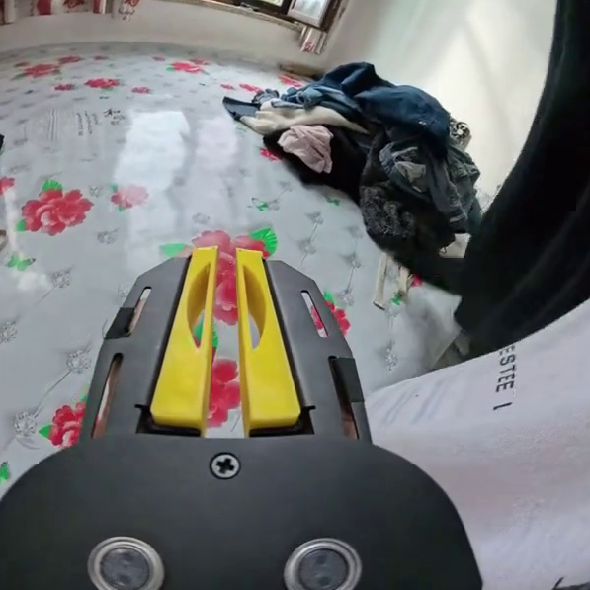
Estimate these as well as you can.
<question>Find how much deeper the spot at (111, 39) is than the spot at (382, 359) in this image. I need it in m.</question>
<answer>0.516</answer>
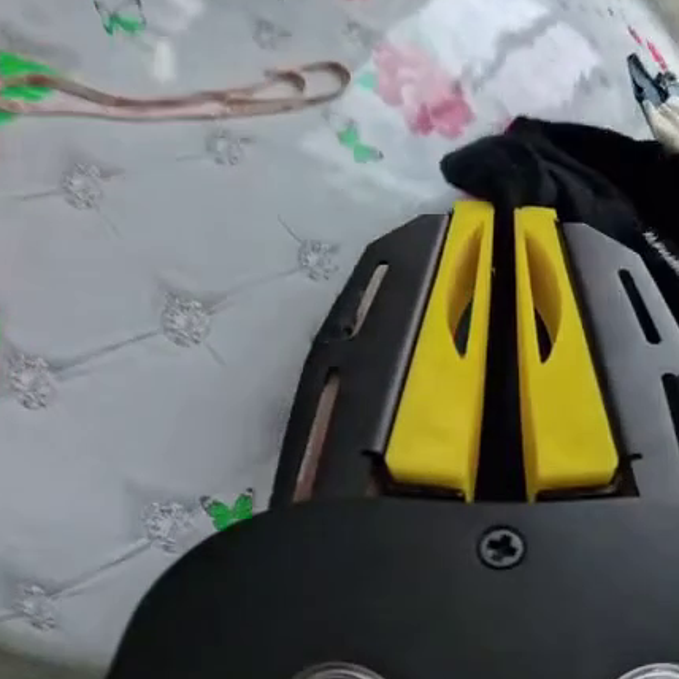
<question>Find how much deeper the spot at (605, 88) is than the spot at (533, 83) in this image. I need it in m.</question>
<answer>0.172</answer>
